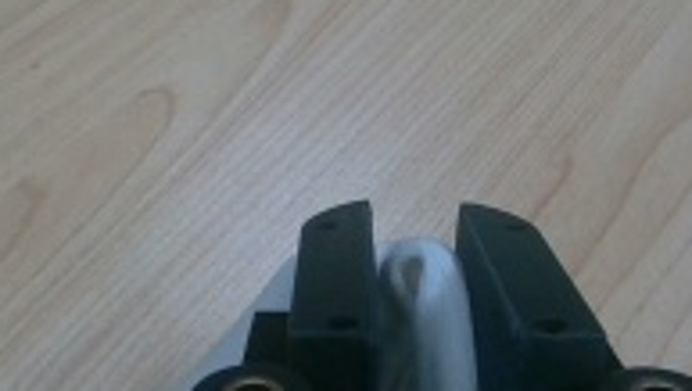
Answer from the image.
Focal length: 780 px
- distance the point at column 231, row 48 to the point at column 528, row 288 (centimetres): 15.2
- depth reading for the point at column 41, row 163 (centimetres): 18.5
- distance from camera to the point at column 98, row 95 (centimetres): 20.0
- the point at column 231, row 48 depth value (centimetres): 21.4
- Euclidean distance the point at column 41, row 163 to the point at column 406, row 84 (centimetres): 9.6
